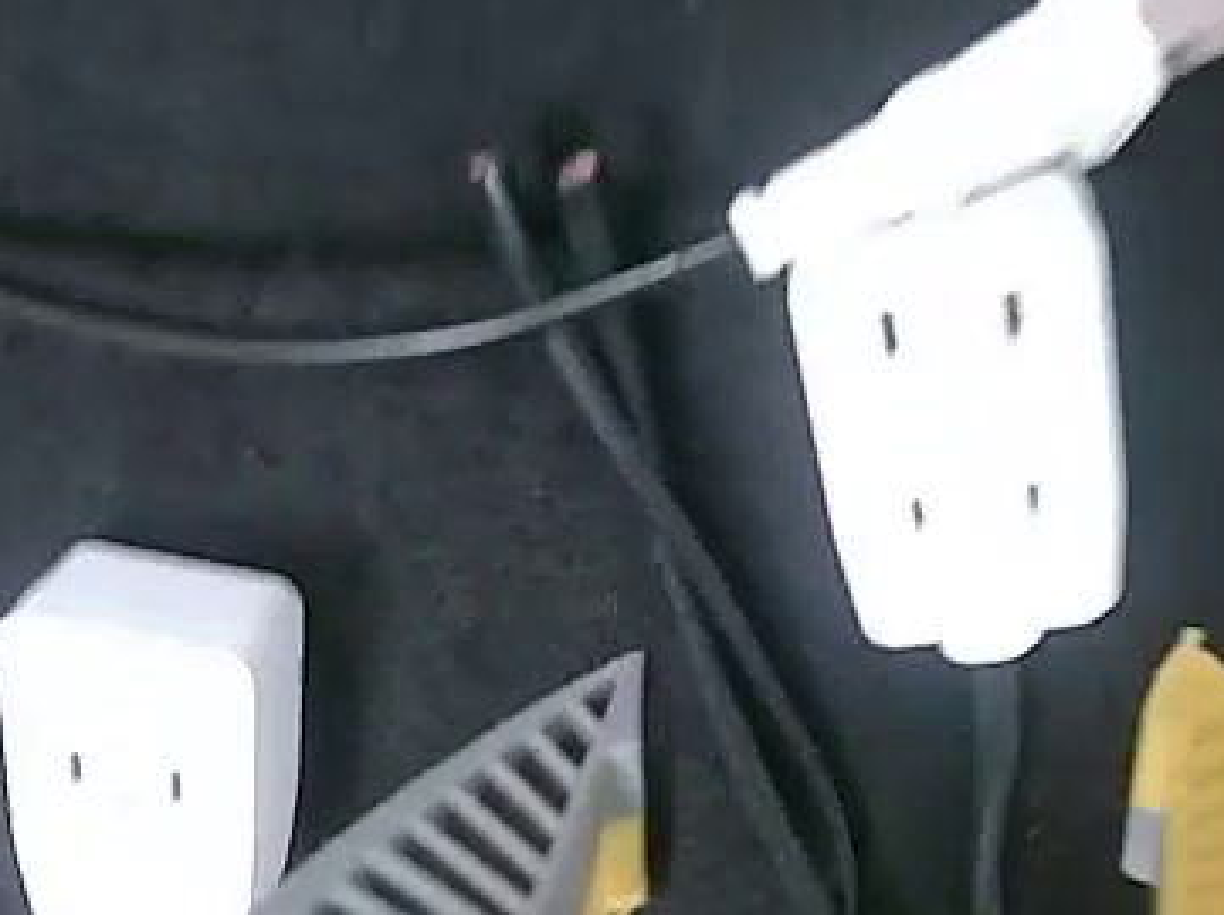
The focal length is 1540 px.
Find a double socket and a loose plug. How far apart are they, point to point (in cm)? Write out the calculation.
Double socket: pixel (957, 432), depth ~ 15.1 cm
Loose plug: pixel (1001, 89), depth ~ 13.7 cm
Difference in the image plane ~ 3.0 cm
Depth difference = 15.1 - 13.7 = 1.4 cm
Total distance = sqrt(difference in the image plane**2 + depth difference**2) = sqrt(3.0**2 + 1.4**2) = 3.3 cm
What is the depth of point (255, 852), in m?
0.182
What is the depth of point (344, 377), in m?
0.170
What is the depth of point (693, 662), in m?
0.186
